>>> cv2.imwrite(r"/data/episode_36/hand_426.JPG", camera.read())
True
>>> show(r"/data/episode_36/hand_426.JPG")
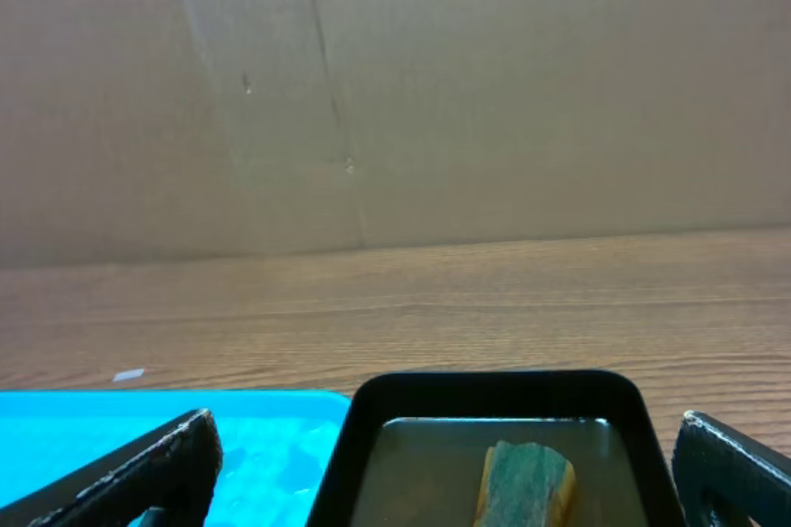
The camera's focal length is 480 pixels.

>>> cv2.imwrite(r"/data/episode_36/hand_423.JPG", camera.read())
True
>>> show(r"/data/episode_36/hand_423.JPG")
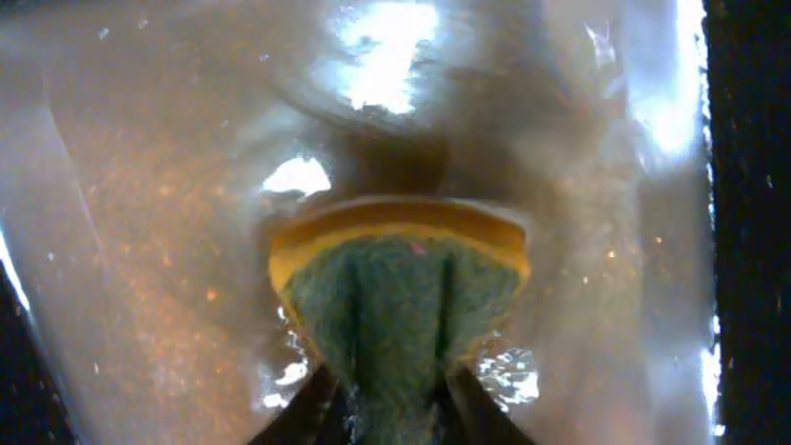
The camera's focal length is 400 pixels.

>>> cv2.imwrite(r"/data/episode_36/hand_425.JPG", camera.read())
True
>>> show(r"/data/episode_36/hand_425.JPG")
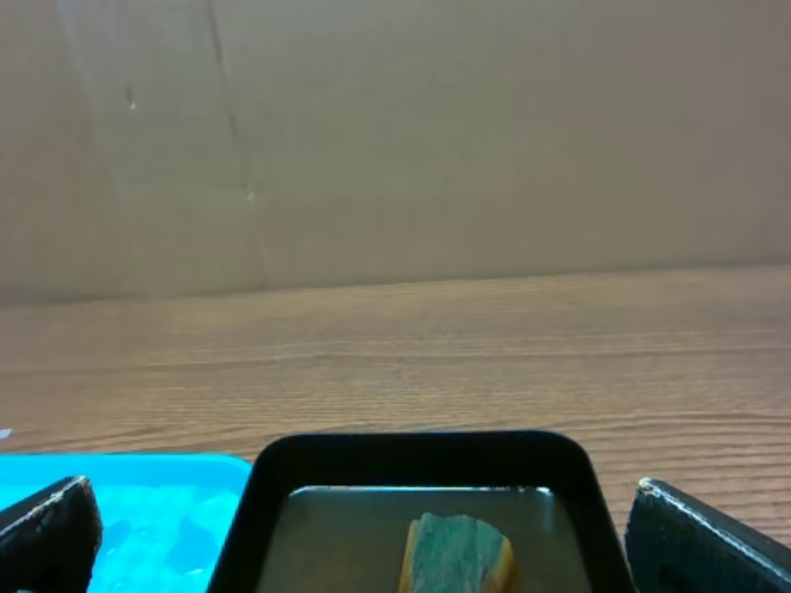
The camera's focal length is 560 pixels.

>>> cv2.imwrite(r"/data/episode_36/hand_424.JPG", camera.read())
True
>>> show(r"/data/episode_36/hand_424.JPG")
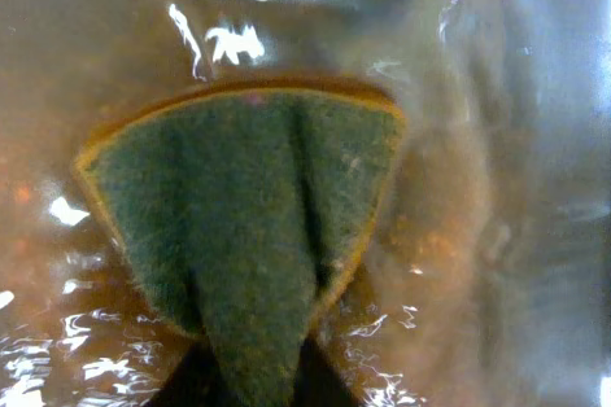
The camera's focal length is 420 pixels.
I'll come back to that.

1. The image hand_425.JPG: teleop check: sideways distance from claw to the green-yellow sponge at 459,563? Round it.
0.05 m right
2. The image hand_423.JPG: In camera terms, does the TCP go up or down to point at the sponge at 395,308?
Up
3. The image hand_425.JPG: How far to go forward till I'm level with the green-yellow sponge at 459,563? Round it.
Approximately 0.12 m
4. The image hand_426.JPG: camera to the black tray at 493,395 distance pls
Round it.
Approximately 0.34 m
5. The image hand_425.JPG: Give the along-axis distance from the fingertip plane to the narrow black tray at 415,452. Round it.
Approximately 0.20 m
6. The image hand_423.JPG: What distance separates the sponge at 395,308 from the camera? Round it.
Approximately 0.08 m
